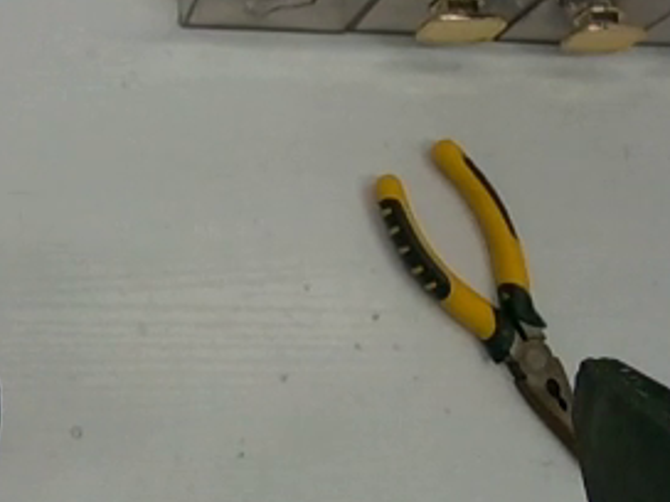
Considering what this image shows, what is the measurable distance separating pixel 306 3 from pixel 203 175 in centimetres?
8.5

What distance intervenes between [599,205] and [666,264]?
1.83 inches

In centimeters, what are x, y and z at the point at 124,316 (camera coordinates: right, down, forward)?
(-8.2, 2.5, 37.3)

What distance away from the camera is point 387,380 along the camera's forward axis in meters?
0.410

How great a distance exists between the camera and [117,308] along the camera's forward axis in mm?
373

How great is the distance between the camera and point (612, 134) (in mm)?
488

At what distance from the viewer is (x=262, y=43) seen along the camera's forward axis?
42.4 centimetres

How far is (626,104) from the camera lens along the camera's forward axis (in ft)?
1.628

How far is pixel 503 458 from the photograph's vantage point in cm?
42.2

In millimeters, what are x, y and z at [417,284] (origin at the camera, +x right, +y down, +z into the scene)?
(36, 15, 425)

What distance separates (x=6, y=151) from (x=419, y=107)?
0.609 feet

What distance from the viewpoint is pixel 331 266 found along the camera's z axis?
412 mm

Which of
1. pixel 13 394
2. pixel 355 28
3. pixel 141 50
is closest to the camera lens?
pixel 13 394

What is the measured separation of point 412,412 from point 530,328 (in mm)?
66

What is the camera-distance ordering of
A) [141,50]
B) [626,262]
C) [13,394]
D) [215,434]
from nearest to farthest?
[13,394]
[215,434]
[141,50]
[626,262]

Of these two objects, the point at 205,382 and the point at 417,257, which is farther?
the point at 417,257

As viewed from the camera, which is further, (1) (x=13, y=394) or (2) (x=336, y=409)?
(2) (x=336, y=409)

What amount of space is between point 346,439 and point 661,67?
0.267 meters

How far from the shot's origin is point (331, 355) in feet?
1.320

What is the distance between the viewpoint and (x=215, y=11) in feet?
1.320

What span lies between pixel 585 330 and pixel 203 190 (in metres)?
0.191

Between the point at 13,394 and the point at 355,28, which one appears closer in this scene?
the point at 13,394

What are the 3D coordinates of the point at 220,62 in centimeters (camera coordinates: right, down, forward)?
(-4.9, -8.1, 41.4)
